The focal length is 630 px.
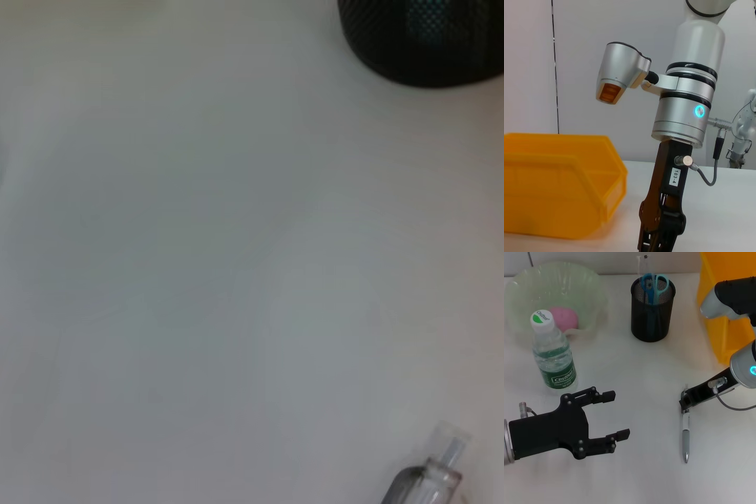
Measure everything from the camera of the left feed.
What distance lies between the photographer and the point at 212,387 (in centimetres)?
21.8

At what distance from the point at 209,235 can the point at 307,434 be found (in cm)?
8.0

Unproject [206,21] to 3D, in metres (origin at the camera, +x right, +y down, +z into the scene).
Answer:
(-0.019, -0.097, 0.269)

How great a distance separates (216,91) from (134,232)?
0.217ft

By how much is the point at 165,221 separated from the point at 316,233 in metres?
0.059

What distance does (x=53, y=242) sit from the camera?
0.833ft

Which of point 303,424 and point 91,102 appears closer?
point 303,424

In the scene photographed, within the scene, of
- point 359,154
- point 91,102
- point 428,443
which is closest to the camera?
point 428,443

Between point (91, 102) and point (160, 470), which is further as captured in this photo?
point (91, 102)

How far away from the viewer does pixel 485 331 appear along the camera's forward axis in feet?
0.661

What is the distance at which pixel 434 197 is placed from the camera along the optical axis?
0.219 metres

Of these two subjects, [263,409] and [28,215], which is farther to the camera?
[28,215]

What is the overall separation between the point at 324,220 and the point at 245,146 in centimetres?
4.5

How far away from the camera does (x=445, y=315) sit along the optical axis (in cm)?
20.6

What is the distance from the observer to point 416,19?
0.202 m

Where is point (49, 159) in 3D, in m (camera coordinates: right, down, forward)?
(-0.086, -0.039, 0.268)

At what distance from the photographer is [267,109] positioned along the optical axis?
0.248 meters

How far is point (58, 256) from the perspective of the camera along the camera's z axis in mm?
251

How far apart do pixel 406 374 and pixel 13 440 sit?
0.141 meters

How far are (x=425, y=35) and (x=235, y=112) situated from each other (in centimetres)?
7.7

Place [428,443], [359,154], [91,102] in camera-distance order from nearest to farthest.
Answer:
[428,443] < [359,154] < [91,102]

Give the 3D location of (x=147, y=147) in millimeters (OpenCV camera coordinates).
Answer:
(-42, -42, 257)

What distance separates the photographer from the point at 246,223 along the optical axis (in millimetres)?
234
